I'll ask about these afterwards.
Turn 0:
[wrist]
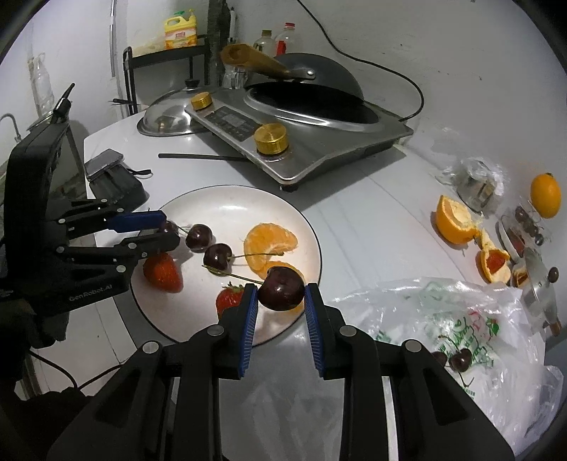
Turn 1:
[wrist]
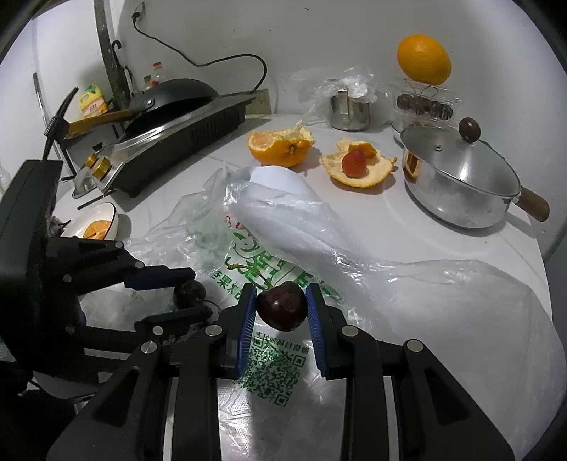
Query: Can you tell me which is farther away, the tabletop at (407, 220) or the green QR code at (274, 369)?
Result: tabletop
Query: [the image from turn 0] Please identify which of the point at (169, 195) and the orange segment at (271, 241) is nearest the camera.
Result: orange segment at (271, 241)
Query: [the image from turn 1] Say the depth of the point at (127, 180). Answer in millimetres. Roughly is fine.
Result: 301
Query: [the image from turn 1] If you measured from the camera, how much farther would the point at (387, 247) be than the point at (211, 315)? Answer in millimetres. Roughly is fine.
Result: 36
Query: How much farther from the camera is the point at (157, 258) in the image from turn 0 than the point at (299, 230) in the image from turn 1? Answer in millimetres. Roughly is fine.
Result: 48
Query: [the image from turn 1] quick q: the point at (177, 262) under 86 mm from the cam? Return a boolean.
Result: False
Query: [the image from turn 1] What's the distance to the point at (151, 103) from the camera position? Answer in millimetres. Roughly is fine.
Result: 388
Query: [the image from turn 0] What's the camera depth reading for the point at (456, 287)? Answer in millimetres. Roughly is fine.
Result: 159
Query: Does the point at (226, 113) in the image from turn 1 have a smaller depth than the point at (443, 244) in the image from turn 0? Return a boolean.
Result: False
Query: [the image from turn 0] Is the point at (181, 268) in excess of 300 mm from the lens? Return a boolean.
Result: False
